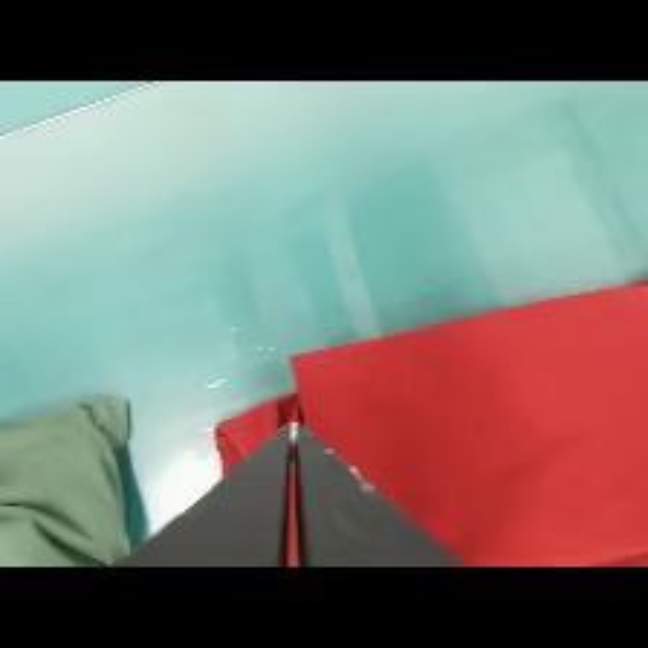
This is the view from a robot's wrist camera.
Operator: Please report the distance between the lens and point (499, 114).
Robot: Close to 52.1 cm.
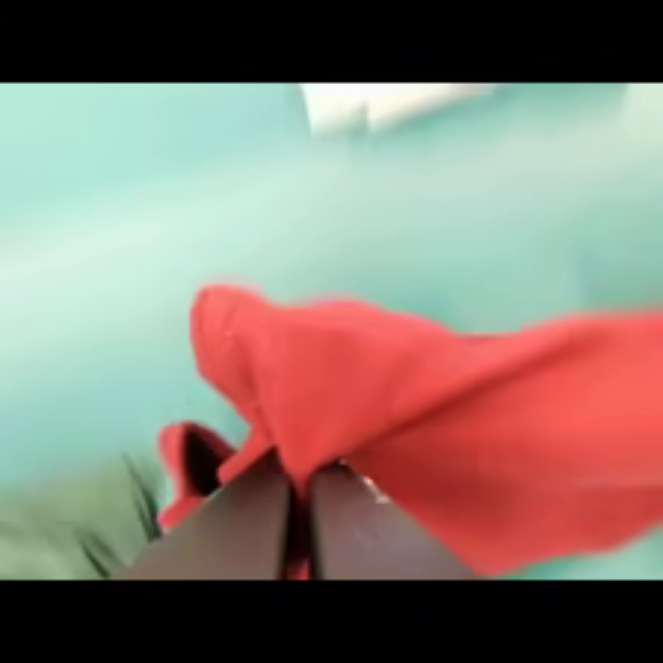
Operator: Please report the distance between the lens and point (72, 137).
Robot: Close to 68.5 cm.
